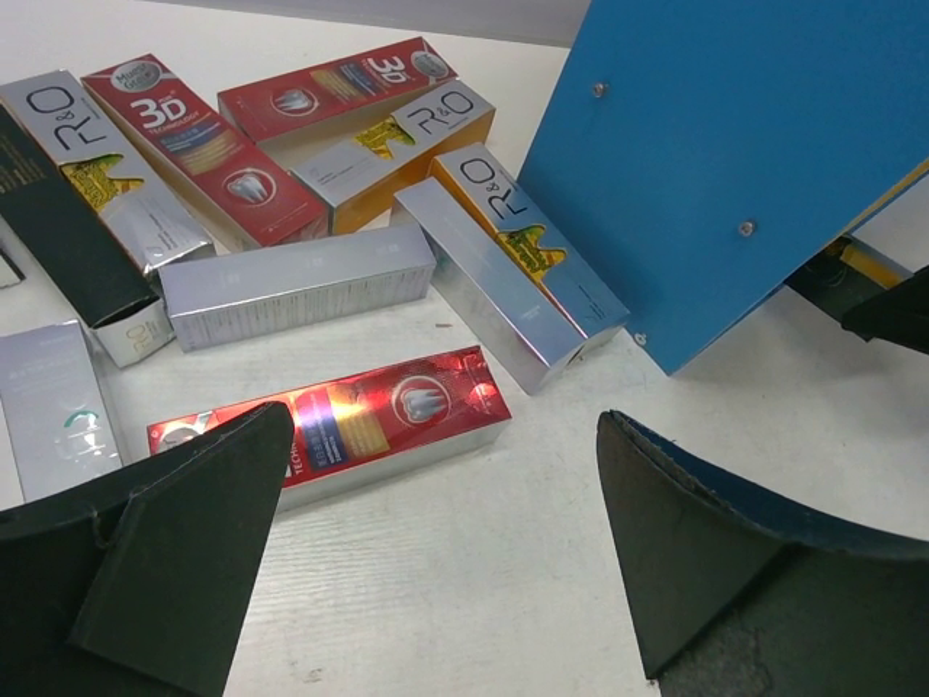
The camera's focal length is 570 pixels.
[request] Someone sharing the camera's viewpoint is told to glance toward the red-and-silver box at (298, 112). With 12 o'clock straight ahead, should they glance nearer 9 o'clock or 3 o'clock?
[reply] 9 o'clock.
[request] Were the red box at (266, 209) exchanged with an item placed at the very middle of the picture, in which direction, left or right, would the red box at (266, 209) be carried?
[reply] Right.
